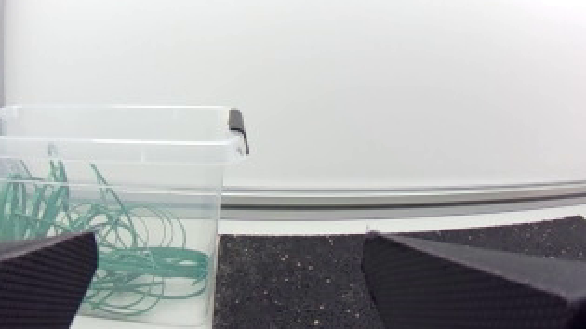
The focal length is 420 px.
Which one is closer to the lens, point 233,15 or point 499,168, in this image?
point 233,15

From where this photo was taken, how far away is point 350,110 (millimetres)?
~641 mm

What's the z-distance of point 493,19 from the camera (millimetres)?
~635 mm

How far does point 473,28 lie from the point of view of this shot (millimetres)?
~635 mm

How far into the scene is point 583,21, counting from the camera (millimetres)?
~663 mm

